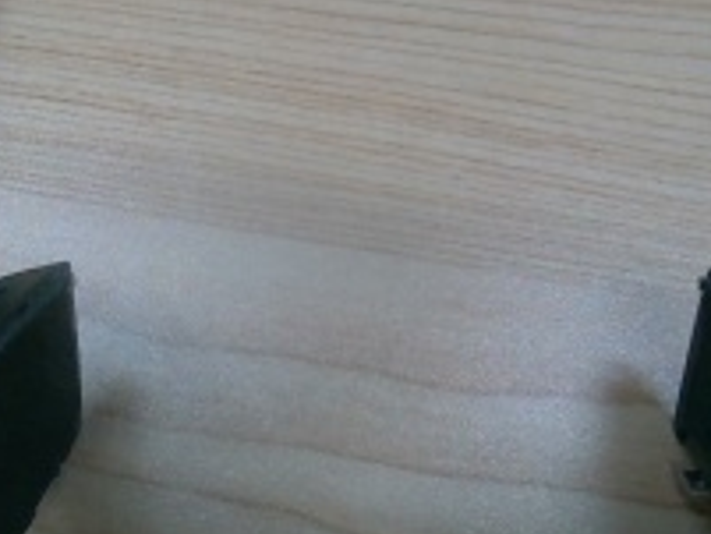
depth check: pixel 553,182 beyond pixel 76,411? Return a boolean.
=> true
Length of the straight line joining pixel 380,249 and pixel 557,362? Reply in plain English.
=> The distance from pixel 380,249 to pixel 557,362 is 30 mm.
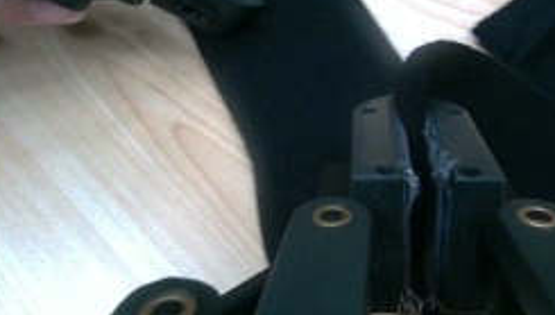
depth check: pixel 454,1 beyond pixel 438,245? Return a boolean.
=> true
Length of the straight line joining pixel 454,1 and pixel 214,146? Reply in plain English.
=> The distance from pixel 454,1 to pixel 214,146 is 122 mm.
